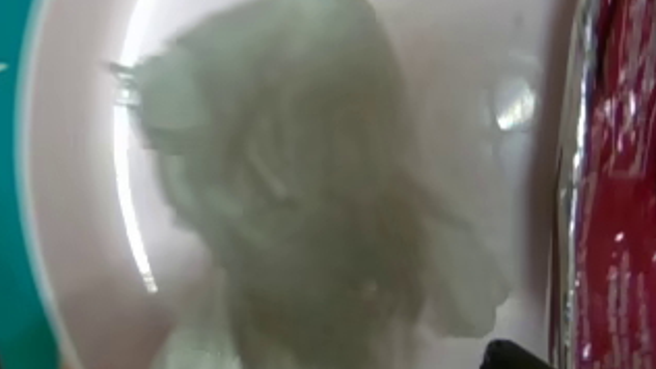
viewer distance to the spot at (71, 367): 0.134 m
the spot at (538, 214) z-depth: 0.135 m
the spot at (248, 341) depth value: 0.135 m
